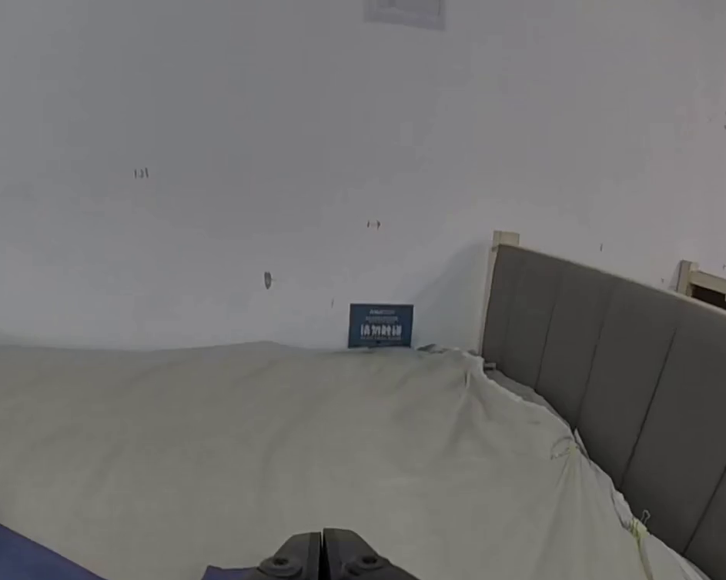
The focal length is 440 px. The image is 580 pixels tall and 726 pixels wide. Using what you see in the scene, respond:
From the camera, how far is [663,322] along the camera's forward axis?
52.8 cm

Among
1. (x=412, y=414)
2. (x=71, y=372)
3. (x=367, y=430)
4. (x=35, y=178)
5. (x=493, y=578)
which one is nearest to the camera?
(x=493, y=578)

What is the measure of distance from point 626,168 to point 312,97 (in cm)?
100.2

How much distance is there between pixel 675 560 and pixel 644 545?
4.9 cm

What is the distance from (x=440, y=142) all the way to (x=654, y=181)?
0.796 metres

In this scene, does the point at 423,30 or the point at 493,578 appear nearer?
the point at 493,578

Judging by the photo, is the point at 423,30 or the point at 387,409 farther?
the point at 423,30

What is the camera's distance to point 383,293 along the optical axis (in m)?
1.202

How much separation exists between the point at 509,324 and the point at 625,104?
89.4 centimetres

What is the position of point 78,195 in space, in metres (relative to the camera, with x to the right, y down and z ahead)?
(-0.756, -0.279, 1.002)

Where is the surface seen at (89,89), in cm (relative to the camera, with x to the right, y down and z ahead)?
(-71.0, -56.3, 95.0)

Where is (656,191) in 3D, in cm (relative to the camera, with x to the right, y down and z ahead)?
(100.7, -36.4, 128.3)

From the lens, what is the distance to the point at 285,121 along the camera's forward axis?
3.506 ft

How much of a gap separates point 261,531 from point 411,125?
1.019 meters

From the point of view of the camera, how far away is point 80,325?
106.5 centimetres

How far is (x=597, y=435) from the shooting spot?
622mm

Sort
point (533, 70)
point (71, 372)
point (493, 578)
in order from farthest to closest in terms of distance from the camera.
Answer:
1. point (533, 70)
2. point (71, 372)
3. point (493, 578)

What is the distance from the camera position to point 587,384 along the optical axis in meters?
0.676

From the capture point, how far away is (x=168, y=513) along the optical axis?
46.6 cm

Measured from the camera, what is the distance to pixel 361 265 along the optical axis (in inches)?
46.35

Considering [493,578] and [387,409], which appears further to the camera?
[387,409]

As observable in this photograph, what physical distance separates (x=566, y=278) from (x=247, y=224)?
77.0 centimetres

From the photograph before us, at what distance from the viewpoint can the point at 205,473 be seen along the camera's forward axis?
558mm
